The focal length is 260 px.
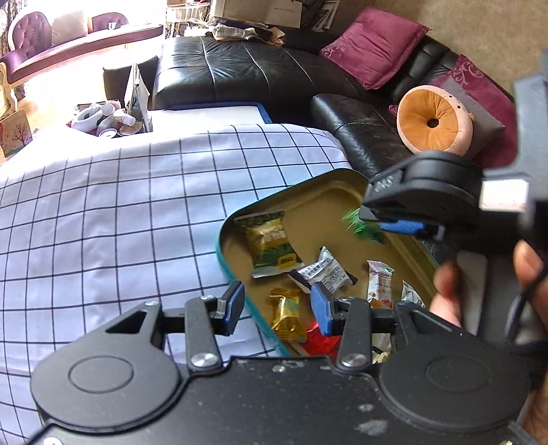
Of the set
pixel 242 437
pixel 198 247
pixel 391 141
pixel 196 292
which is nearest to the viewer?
pixel 242 437

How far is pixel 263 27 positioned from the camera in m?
1.36

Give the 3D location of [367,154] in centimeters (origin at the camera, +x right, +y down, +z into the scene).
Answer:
(30.8, -25.0, 86.5)

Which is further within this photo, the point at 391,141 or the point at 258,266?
the point at 391,141

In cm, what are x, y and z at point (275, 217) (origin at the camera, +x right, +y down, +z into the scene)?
(-0.6, -0.7, 25.5)

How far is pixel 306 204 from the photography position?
11.74 inches

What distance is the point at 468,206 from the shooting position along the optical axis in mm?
96

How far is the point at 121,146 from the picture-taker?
273 millimetres

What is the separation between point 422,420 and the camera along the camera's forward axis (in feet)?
0.12

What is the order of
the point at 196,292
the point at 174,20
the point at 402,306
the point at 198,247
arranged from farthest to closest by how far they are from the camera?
the point at 174,20 → the point at 198,247 → the point at 196,292 → the point at 402,306

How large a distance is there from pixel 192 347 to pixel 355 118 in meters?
1.09

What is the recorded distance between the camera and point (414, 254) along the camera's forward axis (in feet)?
0.94

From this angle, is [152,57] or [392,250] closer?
[392,250]

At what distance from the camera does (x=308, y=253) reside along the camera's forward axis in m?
0.27

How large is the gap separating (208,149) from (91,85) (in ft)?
6.63

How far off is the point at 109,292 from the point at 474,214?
27.9cm

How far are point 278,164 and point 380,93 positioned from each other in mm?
1332

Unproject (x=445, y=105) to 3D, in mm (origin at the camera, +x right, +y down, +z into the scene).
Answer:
(643, -467, 776)

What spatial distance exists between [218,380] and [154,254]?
0.673 ft

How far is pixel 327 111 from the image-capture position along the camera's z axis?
3.357 feet

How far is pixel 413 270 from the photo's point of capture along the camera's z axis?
286mm

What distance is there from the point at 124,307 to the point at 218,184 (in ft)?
0.56

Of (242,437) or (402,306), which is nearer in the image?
(242,437)
